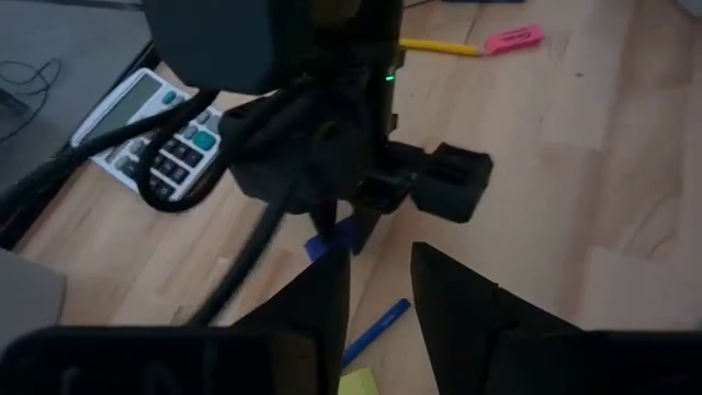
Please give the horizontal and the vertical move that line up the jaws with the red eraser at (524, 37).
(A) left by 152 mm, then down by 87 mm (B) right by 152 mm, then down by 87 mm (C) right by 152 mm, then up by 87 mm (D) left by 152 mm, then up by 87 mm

C

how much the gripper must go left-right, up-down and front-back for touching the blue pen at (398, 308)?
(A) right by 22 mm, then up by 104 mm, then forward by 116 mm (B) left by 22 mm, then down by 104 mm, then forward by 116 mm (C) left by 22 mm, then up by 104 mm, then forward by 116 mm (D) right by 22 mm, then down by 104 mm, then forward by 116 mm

D

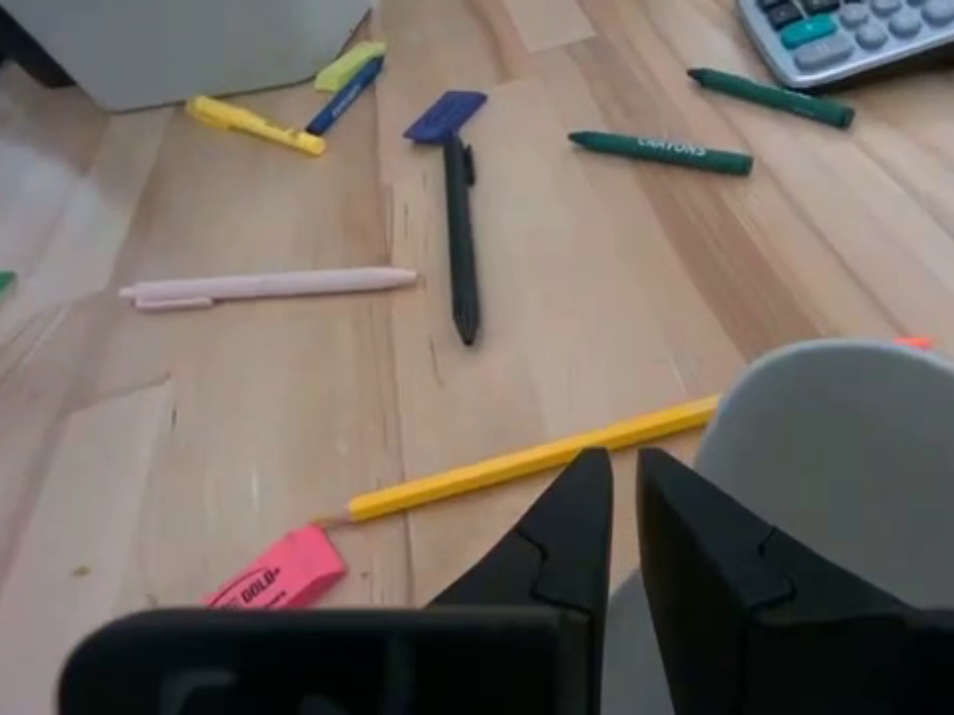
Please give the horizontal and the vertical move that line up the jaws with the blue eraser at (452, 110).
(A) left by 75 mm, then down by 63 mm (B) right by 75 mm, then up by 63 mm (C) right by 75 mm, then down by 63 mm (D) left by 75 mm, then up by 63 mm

D

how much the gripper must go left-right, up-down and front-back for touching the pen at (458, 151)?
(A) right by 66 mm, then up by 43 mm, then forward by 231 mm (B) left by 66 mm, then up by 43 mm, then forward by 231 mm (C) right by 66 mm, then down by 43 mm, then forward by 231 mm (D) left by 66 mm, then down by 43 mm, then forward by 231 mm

B

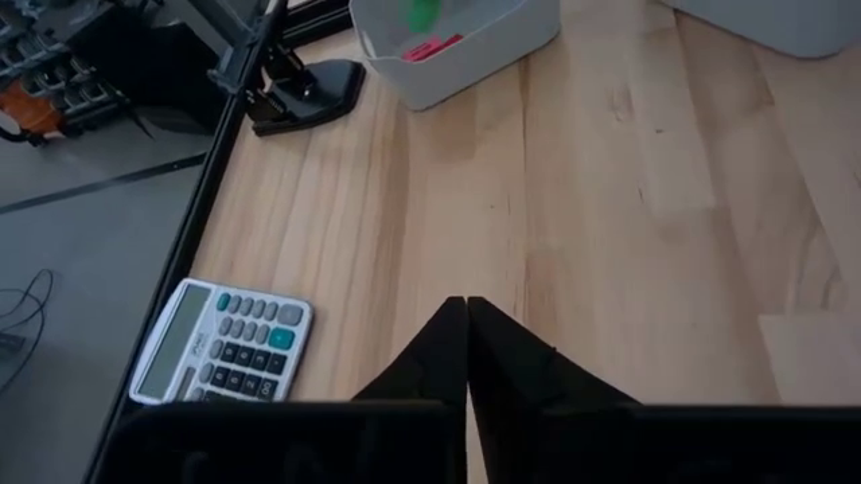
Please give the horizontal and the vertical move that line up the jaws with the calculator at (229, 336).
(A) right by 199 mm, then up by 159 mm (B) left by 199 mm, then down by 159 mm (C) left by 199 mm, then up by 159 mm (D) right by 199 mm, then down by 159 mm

B

